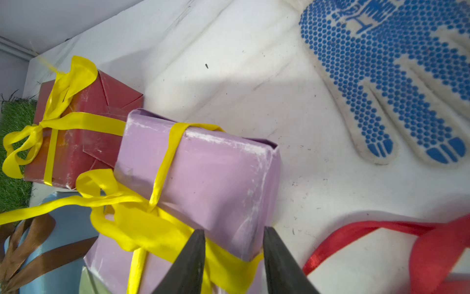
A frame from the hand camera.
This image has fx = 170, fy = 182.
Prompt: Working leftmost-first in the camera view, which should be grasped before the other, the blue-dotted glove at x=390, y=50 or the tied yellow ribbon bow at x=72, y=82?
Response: the tied yellow ribbon bow

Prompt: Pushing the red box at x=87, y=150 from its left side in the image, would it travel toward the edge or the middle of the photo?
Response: the middle

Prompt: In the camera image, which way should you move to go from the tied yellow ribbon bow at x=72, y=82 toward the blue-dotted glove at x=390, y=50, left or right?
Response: right

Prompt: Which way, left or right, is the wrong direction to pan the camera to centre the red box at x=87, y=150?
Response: right

